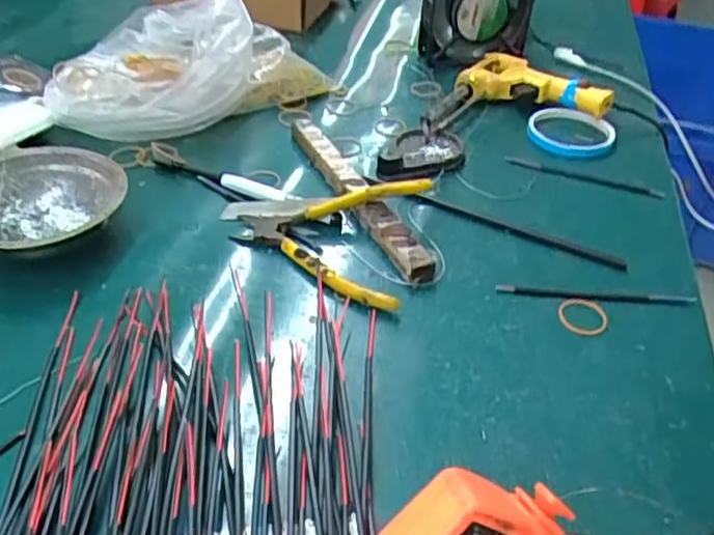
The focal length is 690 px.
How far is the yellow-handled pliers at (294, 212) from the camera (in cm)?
54.0
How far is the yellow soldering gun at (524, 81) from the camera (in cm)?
74.2
